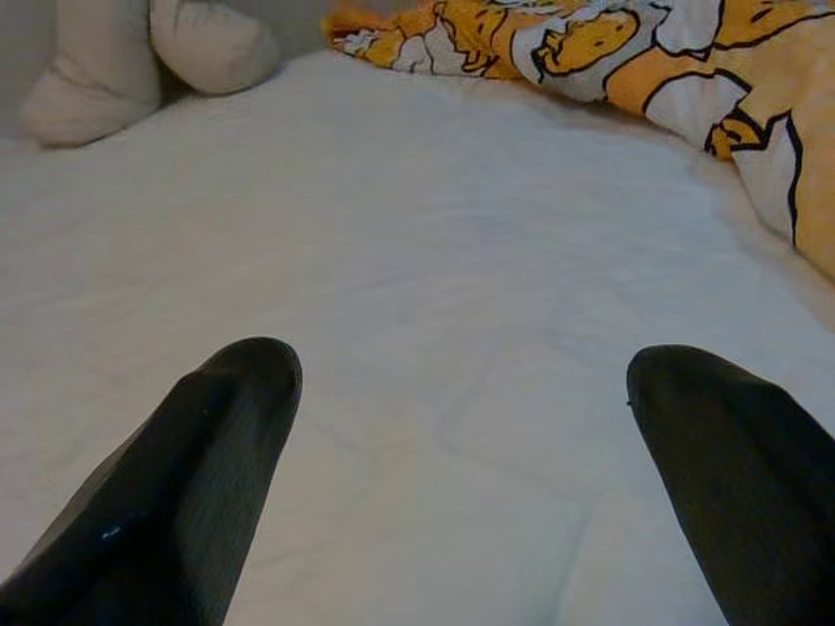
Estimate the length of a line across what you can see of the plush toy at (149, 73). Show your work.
Real span ≈ 37.3 cm
Edge pixels: (45, 73), (269, 73)
Span in pixels = 269 - 45 = 224 px
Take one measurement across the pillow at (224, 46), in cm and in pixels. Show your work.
Real span ≈ 21.2 cm
Edge pixels: (154, 46), (277, 46)
Span in pixels = 277 - 154 = 123 px
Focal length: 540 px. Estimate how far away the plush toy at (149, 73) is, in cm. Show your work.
Distance = focal length · real span / span in pixels = 540 · 37.3 / 224 = 89.9 cm
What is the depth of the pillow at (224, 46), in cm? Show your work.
Distance = focal length · real span / span in pixels = 540 · 21.2 / 123 = 93.1 cm
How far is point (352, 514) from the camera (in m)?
0.295
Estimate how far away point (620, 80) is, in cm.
56.2
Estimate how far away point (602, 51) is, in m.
0.593
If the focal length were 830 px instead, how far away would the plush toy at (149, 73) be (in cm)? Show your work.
Distance = focal length · real span / span in pixels = 830 · 37.3 / 224 = 138.2 cm
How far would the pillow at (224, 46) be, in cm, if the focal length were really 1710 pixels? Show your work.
Distance = focal length · real span / span in pixels = 1710 · 21.2 / 123 = 294.7 cm
